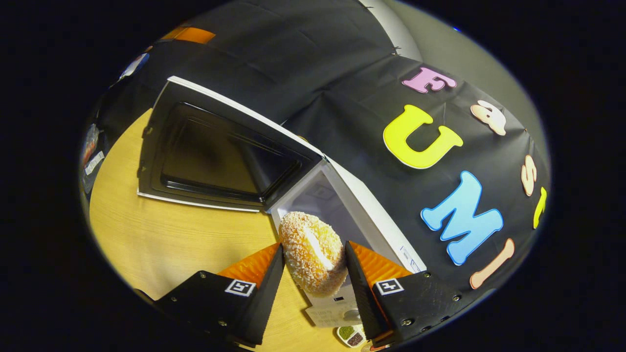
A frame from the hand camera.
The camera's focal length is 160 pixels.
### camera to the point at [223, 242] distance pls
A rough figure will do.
about 26 cm

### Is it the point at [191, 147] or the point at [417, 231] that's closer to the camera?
the point at [191, 147]

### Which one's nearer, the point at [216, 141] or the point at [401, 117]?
the point at [216, 141]

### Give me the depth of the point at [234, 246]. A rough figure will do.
about 27 cm

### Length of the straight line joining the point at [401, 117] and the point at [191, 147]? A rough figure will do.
about 81 cm

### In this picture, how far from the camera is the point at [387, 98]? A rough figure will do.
about 69 cm

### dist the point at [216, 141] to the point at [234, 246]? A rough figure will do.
about 24 cm

